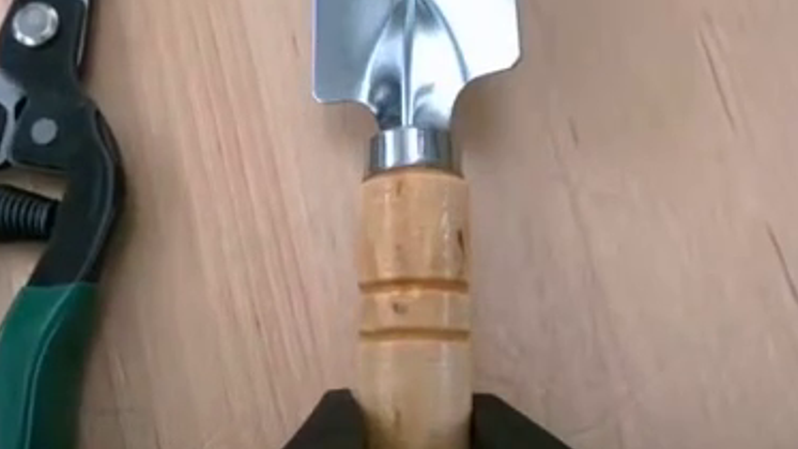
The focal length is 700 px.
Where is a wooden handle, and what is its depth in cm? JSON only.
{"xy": [411, 251], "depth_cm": 9.5}
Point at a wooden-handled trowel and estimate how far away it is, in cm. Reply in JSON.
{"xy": [416, 16], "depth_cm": 10.5}
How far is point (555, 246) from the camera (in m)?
0.11
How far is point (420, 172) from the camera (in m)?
0.10
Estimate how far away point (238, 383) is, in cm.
11.5
